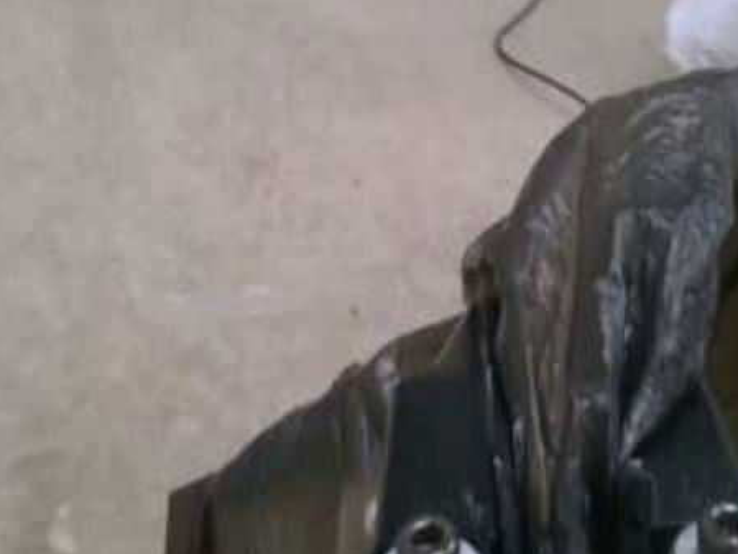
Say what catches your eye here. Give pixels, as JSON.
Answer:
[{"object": "crumpled bag", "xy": [666, 227]}]

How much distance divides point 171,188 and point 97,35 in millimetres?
265

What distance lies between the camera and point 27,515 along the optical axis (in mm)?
542

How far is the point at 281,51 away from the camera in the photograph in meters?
1.06

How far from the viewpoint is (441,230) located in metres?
0.85

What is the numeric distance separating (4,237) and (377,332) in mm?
321

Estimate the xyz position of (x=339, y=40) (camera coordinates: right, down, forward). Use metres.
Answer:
(-0.036, -0.239, 1.119)

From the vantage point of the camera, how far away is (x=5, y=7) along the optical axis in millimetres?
1004

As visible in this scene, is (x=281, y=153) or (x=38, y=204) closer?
(x=38, y=204)

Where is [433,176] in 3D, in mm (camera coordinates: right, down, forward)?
(75, -84, 920)

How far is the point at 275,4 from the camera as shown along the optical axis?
115.5 centimetres

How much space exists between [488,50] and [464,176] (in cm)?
31.5

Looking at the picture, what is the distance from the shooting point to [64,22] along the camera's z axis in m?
1.01

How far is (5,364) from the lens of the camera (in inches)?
24.71

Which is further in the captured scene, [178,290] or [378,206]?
[378,206]

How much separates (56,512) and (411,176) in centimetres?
48.5

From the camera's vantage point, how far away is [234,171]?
2.795 feet
